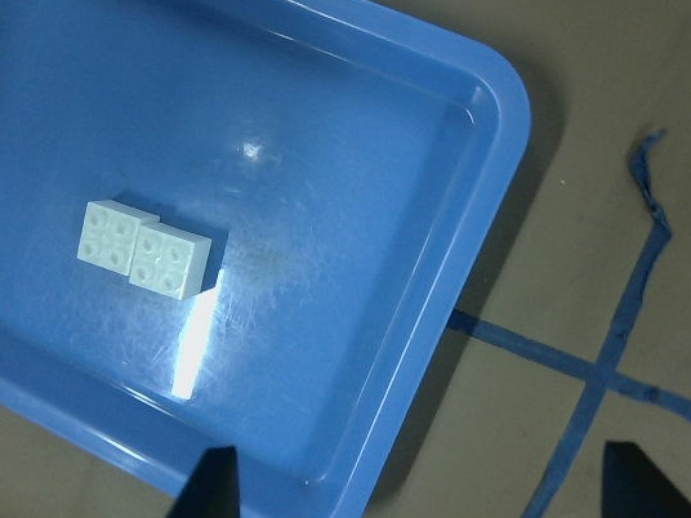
**From the camera, how far is the tray at column 473, row 230? Round it.**
26 cm

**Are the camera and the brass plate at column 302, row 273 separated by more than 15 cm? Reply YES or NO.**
Not in this picture

